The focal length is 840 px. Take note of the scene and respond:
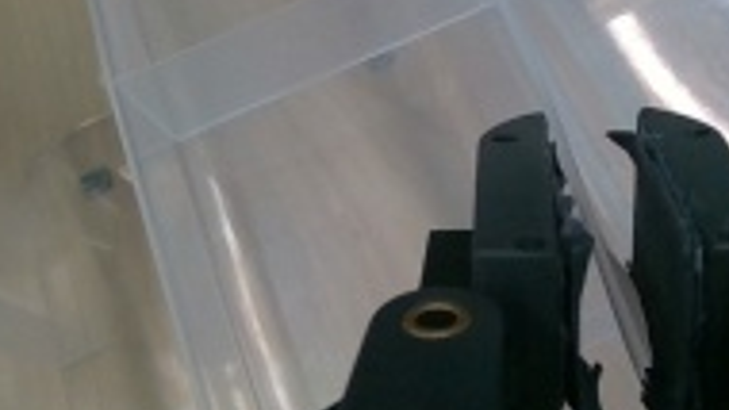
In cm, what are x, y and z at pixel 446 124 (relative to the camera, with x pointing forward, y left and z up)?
(29.9, -3.0, 2.9)

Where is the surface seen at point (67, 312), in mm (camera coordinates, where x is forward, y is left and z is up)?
(329, 104, -37)

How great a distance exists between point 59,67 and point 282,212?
136 mm

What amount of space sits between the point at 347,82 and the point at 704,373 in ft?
0.825

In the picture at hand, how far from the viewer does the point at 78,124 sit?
36.1 cm

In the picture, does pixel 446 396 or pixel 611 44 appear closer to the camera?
pixel 446 396

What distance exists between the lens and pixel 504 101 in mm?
297

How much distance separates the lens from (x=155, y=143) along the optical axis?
338 mm

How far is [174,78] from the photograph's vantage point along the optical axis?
0.345m

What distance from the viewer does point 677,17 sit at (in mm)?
288

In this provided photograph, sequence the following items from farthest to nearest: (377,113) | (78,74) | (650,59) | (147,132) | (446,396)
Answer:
(78,74) > (147,132) > (377,113) > (650,59) > (446,396)

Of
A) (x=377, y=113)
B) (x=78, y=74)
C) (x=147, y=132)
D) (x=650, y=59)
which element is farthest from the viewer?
(x=78, y=74)

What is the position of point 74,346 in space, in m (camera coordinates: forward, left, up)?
(0.323, 0.099, -0.049)

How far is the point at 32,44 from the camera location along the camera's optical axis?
38.4cm

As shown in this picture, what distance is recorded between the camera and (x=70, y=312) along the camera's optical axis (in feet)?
1.080

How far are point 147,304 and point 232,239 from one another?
4.1 cm

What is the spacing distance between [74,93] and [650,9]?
0.774ft

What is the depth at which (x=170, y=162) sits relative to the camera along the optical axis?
0.333 meters

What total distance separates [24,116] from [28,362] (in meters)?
0.103

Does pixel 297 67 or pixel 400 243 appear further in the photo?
pixel 297 67

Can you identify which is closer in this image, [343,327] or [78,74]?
[343,327]

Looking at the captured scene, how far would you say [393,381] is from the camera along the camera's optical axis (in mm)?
65

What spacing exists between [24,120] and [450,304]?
331 millimetres
